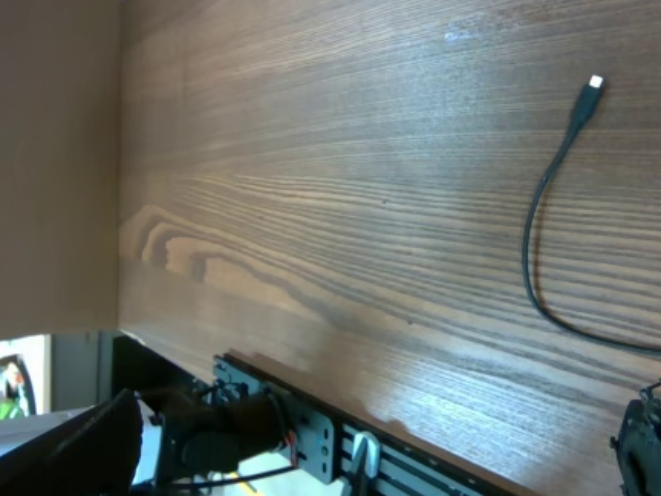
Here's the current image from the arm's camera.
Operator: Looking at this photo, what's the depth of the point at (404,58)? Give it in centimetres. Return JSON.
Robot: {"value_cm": 43}
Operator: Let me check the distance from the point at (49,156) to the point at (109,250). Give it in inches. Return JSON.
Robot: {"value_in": 7}
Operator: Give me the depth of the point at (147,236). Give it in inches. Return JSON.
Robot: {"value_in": 34}
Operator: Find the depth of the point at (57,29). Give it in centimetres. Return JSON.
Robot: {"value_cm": 87}
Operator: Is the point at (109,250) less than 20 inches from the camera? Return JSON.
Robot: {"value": false}
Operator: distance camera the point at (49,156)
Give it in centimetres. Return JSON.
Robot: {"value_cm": 88}
